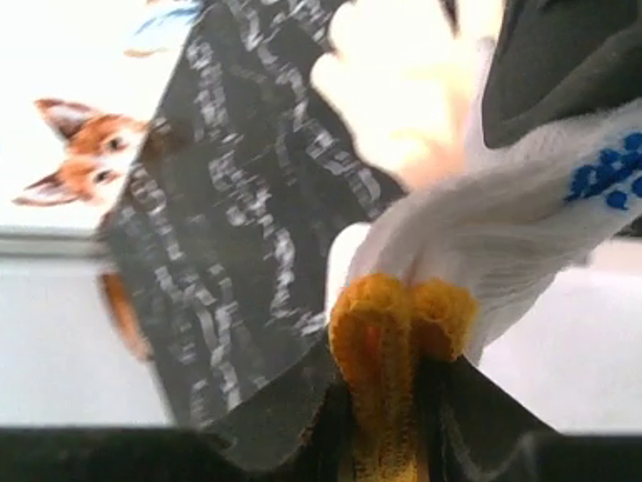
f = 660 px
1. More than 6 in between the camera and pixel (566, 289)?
Yep.
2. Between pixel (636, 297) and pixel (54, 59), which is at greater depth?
Pixel (54, 59).
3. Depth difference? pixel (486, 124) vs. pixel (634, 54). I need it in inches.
2.9 in.
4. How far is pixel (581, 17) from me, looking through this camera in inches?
4.3 in.
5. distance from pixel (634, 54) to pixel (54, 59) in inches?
26.0 in.
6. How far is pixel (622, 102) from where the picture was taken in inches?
3.9 in.
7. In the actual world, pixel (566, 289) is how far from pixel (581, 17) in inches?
9.1 in.
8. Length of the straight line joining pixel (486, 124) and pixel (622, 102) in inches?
2.2 in.
